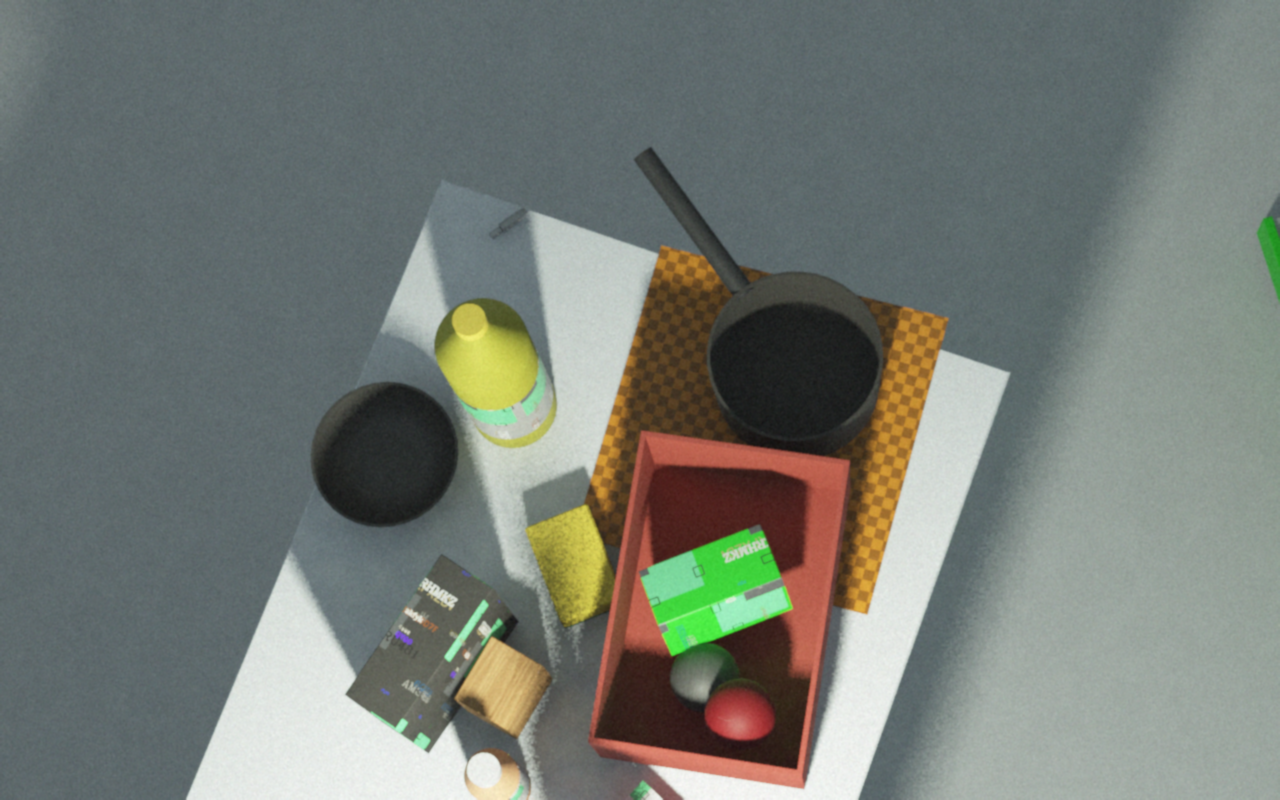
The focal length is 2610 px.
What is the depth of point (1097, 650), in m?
3.378
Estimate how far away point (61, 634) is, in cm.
349.8
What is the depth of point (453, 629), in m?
2.390
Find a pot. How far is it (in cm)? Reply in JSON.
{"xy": [782, 345], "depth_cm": 261.9}
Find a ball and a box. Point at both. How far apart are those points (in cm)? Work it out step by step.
Ball: pixel (740, 714), depth ≈ 242.5 cm
Box: pixel (431, 653), depth ≈ 238.7 cm
Difference across the image ≈ 29.0 cm
Depth difference = 242.5 - 238.7 = 3.8 cm
Total distance = √(difference across the image² + depth difference²) = √(29.0² + 3.8²) = 29.2 cm
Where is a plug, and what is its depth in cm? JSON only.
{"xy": [509, 223], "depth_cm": 266.9}
